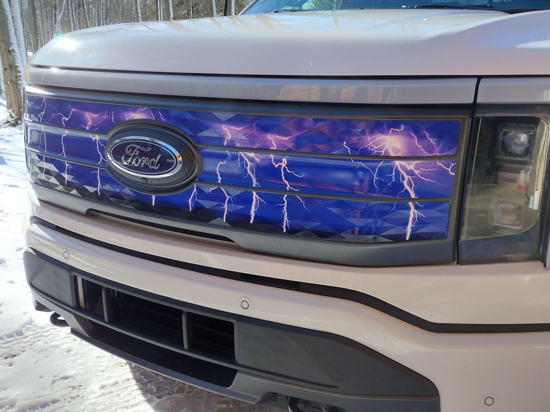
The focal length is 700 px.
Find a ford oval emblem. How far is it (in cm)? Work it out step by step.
Pixel: (152, 157)
Edge pixels: (107, 145), (201, 171)
Size in the image = sqrt((201 - 107)**2 + (171 - 145)**2) = 98 px
Real size ~ 24.9 cm
Distance = focal length * real size / size in the image = 700 * 24.9 / 98 = 177.9 cm
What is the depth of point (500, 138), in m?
1.564
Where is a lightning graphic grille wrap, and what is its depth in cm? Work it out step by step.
Pixel: (266, 177)
Edge pixels: (28, 147), (451, 187)
Size in the image = sqrt((451 - 28)**2 + (187 - 147)**2) = 425 px
Real size ~ 101.1 cm
Distance = focal length * real size / size in the image = 700 * 101.1 / 425 = 166.5 cm
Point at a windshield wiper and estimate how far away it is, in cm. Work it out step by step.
Pixel: (451, 6)
Edge pixels: (407, 7), (494, 7)
Size in the image = 494 - 407 = 87 px
Real size ~ 28.8 cm
Distance = focal length * real size / size in the image = 700 * 28.8 / 87 = 231.7 cm
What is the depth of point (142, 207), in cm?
188.1
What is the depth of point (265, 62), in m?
1.662
